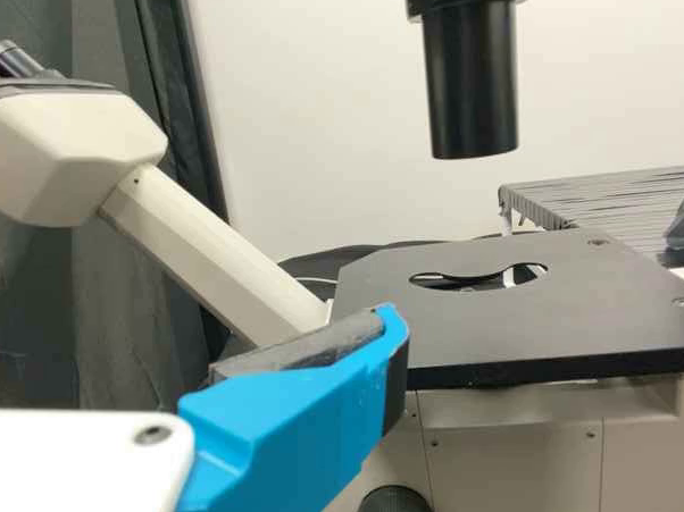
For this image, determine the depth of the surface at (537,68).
86.6 centimetres
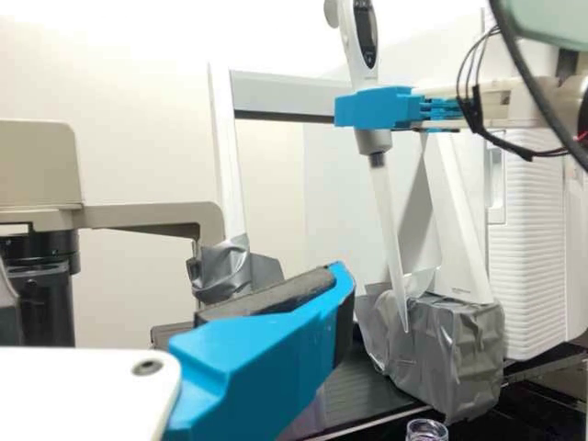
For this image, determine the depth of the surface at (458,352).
43.7 centimetres
